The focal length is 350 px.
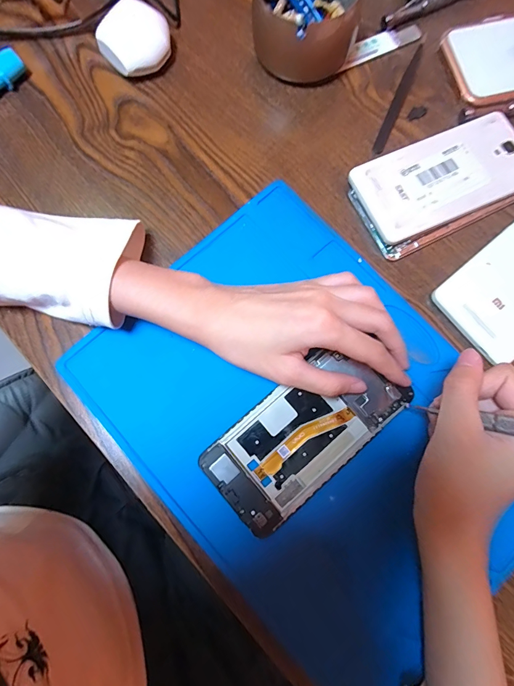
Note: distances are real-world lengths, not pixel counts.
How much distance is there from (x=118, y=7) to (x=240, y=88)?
115 millimetres

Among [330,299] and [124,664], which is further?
[124,664]

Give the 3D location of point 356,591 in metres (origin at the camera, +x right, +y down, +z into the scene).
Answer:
(0.067, 0.166, 0.237)

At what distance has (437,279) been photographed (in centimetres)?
28.0

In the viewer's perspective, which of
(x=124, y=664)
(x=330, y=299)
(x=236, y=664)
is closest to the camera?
(x=330, y=299)

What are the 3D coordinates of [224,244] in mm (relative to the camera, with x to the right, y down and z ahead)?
(-26, -78, 282)

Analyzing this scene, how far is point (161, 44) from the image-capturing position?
11.82 inches

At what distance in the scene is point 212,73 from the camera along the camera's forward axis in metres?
0.32

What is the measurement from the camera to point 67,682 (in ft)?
0.96

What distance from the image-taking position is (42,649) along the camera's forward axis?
0.28m

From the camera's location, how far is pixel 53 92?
1.031ft

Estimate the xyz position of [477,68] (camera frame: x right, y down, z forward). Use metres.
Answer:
(0.190, -0.237, 0.306)

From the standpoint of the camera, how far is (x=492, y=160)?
0.937ft

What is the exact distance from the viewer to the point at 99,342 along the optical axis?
0.27 m

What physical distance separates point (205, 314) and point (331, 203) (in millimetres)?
150

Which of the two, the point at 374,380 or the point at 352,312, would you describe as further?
the point at 374,380

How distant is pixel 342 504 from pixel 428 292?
0.17 m

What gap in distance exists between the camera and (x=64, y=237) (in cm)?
25.8

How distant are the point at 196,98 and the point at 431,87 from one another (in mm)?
206

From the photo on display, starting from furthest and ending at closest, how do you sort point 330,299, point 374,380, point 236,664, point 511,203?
point 236,664 → point 511,203 → point 374,380 → point 330,299

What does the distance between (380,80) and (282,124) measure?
0.10m

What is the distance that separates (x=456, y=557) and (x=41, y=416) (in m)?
0.50

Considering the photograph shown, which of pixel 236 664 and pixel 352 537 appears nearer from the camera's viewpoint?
pixel 352 537
